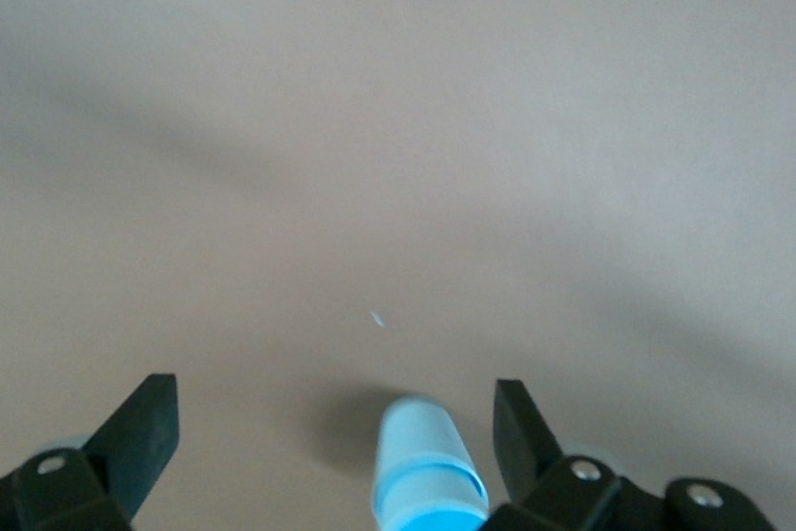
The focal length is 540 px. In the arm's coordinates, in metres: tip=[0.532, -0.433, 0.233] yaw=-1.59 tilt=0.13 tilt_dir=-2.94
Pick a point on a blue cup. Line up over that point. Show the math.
Blue cup: at (429, 488)
Spot straight below the gripper: (346, 220)
Offset right in the image ≈ 0.048 m
Offset up in the image ≈ -0.149 m
Image right, in the arm's axes = (cos(yaw), sin(yaw)) = (cos(-1.59), sin(-1.59)) = (-0.019, -1.000)
Image up, in the arm's axes = (-sin(yaw), cos(yaw)) = (1.000, -0.019)
Move = offset right × image right + offset up × image up = 0.048 × (-0.019, -1.000) + (-0.149) × (1.000, -0.019) = (-0.150, -0.045) m
Goal = tip + move = (0.532, -0.433) + (-0.150, -0.045) = (0.382, -0.478) m
Length of the move = √((-0.150)² + (-0.045)²) = 0.157 m
Lined up already (within 0.02 m)? 0.157 ≥ 0.02, so no
